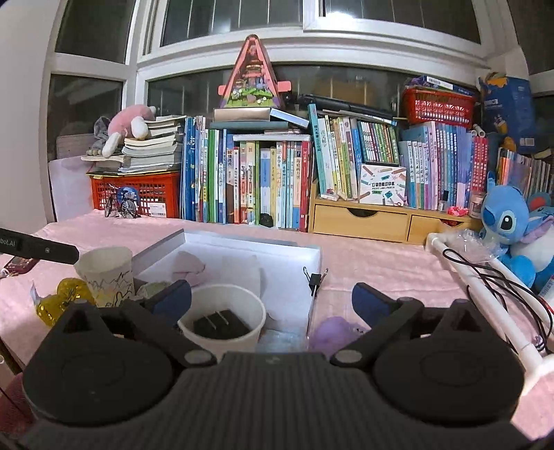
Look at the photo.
the spot at (408, 70) vs the spot at (161, 59) nearer:
The spot at (408, 70)
the spot at (170, 23) vs the spot at (94, 177) nearer:
The spot at (94, 177)
the spot at (388, 271) vs the spot at (324, 171) nearer:
The spot at (388, 271)
the spot at (94, 177) / the spot at (408, 70) distance:
1.086m
the spot at (324, 171) / the spot at (142, 253) distance:
0.477m
